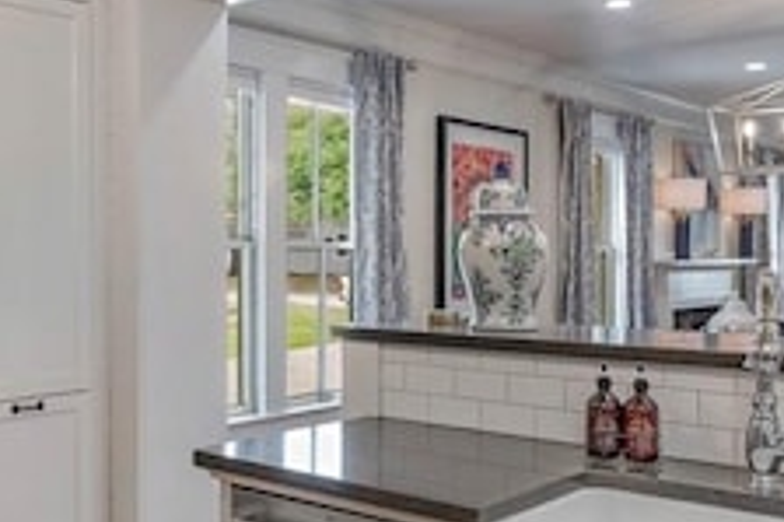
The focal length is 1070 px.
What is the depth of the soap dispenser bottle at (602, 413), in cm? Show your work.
Edges: (603, 366), (603, 461)
Real size ~ 19.8 cm
Size in pixels = 461 - 366 = 95 px
Depth = focal length * real size / size in pixels = 1070 * 19.8 / 95 = 223.0 cm
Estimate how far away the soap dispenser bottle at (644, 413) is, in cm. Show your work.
Edges: (640, 372), (640, 465)
Real size ~ 18.8 cm
Size in pixels = 465 - 372 = 93 px
Depth = focal length * real size / size in pixels = 1070 * 18.8 / 93 = 216.3 cm
